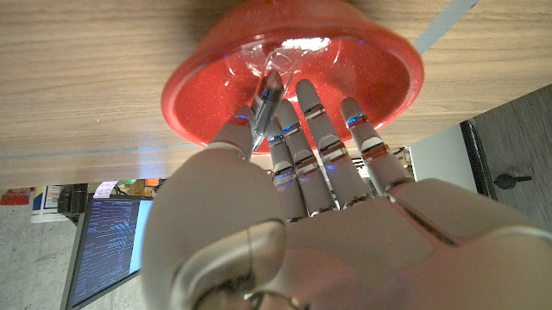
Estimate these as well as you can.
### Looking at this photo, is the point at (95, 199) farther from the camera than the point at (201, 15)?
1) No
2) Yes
2)

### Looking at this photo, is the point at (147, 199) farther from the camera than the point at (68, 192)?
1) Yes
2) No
1)

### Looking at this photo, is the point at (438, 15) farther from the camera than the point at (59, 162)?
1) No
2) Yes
1)

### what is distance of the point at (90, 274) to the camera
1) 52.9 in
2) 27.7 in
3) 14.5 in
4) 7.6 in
2)

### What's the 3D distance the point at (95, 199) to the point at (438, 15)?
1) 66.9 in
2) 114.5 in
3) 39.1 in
3)

